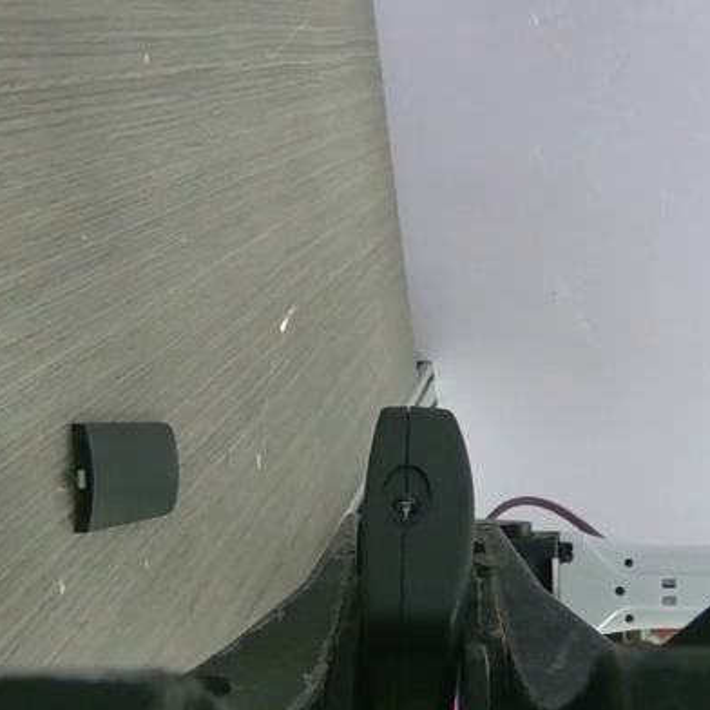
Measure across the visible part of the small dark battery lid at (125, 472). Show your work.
Physical span ≈ 3.7 cm
Opposite edges: (124, 424), (127, 522)
Apparent span = sqrt((127 - 124)^2 + (522 - 424)^2) = 98 px
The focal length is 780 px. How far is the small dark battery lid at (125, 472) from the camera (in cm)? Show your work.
Distance = focal length * physical span / apparent span = 780 * 3.7 / 98 = 29.4 cm
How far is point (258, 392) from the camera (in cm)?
41.6
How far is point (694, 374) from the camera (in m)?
0.765
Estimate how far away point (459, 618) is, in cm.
9.5
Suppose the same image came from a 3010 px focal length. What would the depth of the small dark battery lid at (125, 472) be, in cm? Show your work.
Distance = focal length * physical span / apparent span = 3010 * 3.7 / 98 = 113.6 cm
